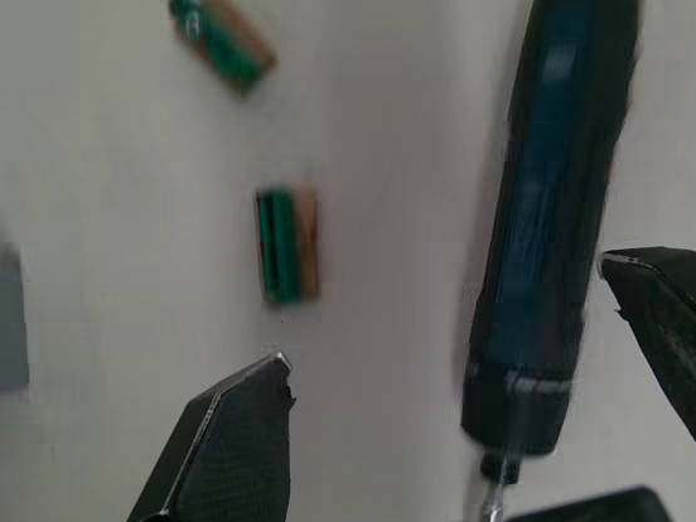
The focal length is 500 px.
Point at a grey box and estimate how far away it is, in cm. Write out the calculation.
Pixel: (14, 368)
Edge pixels: (13, 249), (13, 390)
Size in the image = 390 − 249 = 141 px
Physical size ≈ 7.0 cm
Distance = focal length × physical size ÷ size in the image = 500 × 7.0 ÷ 141 = 24.8 cm
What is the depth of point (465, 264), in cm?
19.8
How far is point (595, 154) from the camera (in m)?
0.161
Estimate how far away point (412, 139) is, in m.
0.198
